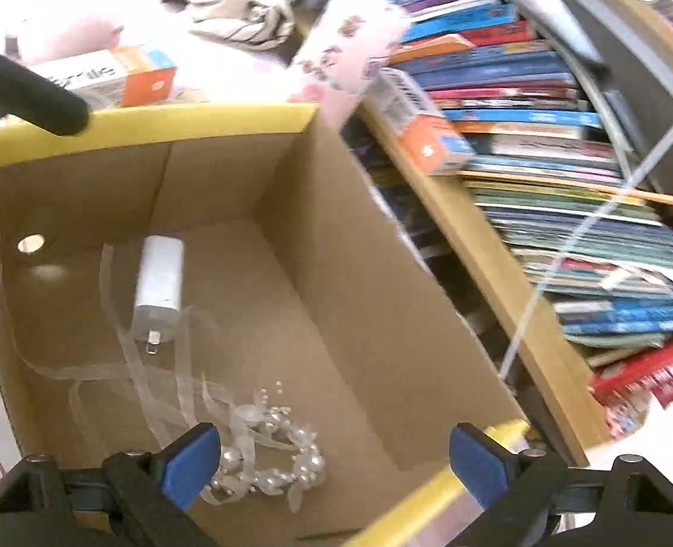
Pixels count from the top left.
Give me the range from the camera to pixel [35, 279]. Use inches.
9.3 in.
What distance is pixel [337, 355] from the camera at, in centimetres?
31.2 cm.
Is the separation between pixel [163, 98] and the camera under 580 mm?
Yes.
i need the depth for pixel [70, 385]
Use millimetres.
215 mm.
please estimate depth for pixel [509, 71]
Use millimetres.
418 mm.
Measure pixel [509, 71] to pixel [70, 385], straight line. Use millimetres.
485 mm.
